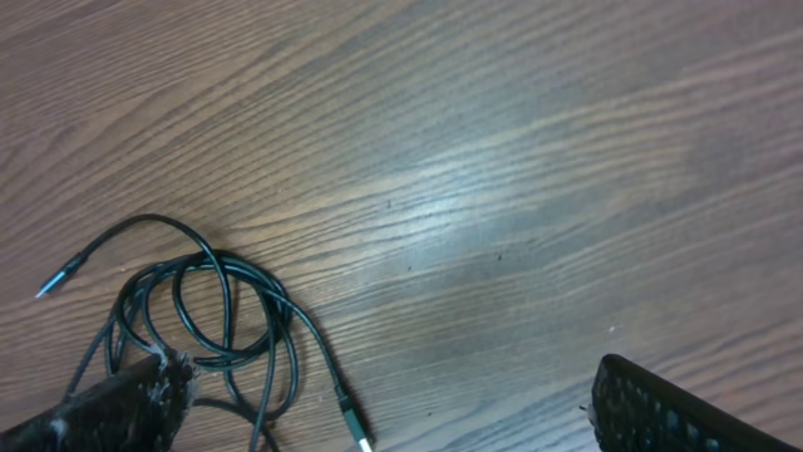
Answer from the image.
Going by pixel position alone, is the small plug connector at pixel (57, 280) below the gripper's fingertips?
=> no
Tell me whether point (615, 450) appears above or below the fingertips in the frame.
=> below
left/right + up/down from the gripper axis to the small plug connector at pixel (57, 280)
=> 25.7 cm to the left, 9.3 cm down
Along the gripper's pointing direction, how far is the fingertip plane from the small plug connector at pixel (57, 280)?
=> 18.4 cm
